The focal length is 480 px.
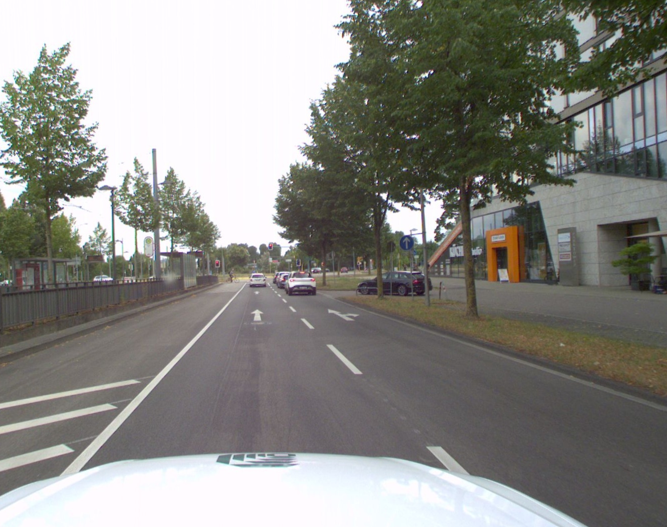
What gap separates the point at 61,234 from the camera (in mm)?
38739

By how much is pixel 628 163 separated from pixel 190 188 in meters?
25.4

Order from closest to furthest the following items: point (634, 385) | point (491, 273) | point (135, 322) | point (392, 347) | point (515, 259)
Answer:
point (634, 385), point (392, 347), point (135, 322), point (515, 259), point (491, 273)

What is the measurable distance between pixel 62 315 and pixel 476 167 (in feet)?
37.3

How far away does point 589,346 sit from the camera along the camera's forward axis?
30.8ft

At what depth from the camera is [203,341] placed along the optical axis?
10538mm

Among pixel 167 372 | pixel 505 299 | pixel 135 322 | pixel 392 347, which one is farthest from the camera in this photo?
pixel 505 299

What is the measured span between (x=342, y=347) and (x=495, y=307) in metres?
11.8

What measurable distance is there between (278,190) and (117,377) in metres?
38.1

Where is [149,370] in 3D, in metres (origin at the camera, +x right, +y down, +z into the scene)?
(-2.94, 1.67, 7.24)

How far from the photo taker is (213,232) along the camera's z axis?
140ft

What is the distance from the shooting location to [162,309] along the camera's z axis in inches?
781

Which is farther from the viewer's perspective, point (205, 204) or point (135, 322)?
point (205, 204)

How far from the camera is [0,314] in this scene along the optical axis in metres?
8.81

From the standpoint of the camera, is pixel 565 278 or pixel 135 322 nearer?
pixel 135 322

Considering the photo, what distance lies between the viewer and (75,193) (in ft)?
41.6

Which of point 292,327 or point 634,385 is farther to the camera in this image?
point 292,327

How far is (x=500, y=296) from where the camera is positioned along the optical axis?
2661 cm

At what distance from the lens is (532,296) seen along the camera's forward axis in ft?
83.8

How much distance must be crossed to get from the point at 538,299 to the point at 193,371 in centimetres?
1958

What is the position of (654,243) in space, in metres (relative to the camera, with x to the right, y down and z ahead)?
(14.26, -0.87, 25.25)

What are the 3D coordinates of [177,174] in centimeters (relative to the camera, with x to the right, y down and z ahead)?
(-1117, -620, 3276)

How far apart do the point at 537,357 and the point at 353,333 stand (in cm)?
467
